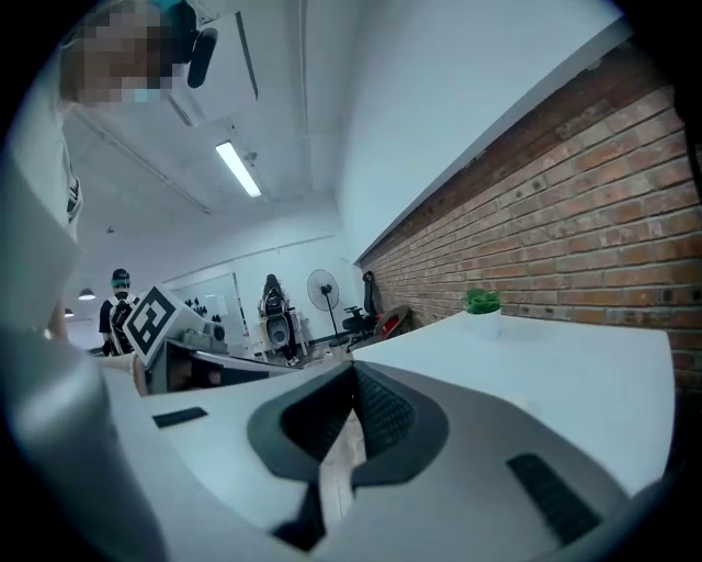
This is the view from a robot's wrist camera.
In three-dimensional space, how far apart are point [426, 134] and point [218, 232]?
Answer:
My estimate is 4.14 meters.
What's the camera's distance to point [221, 163]?
Answer:
Maybe 1.94 meters.
Estimate how far from the lens point [235, 287] is.
Answer:
About 3.86 meters from the camera.
depth of point [432, 193]
Answer:
0.94 meters or so.
For point [218, 232] and point [483, 236], which is farther from the camera?
Answer:
Point [218, 232] sits farther back.
